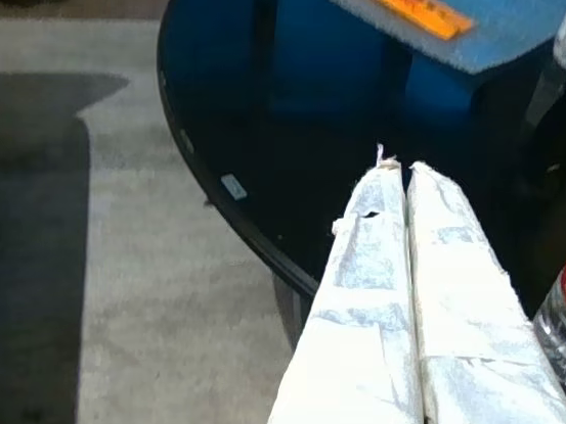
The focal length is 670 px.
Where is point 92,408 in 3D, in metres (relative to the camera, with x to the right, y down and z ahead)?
(-0.236, 0.246, 0.843)

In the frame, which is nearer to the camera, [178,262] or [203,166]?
[203,166]

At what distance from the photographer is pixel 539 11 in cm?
77.7

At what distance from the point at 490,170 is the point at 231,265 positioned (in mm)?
546

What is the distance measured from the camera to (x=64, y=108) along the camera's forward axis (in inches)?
50.31

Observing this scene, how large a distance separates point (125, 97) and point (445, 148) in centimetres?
87.8

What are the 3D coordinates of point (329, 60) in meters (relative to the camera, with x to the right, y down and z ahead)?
(0.046, -0.149, 0.659)

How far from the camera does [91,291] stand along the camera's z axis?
97.4 cm

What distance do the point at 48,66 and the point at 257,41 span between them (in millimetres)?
835

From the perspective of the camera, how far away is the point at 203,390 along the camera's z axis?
87.0cm

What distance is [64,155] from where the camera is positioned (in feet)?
3.881

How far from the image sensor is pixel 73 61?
139.4 centimetres

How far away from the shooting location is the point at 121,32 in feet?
4.872

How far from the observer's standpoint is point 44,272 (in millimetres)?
994

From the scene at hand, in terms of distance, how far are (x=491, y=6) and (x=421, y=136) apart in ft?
0.945

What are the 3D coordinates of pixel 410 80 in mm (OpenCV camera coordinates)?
(126, -129, 648)

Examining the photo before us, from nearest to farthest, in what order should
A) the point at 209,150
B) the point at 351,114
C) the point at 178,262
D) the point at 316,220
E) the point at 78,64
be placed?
1. the point at 316,220
2. the point at 209,150
3. the point at 351,114
4. the point at 178,262
5. the point at 78,64

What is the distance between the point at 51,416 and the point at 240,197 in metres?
0.490

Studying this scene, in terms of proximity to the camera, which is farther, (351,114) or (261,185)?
(351,114)

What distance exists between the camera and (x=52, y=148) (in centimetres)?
119.4

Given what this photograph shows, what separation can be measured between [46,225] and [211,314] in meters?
0.310

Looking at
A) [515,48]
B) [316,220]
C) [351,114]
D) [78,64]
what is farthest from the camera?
[78,64]

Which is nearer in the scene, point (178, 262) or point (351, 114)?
point (351, 114)
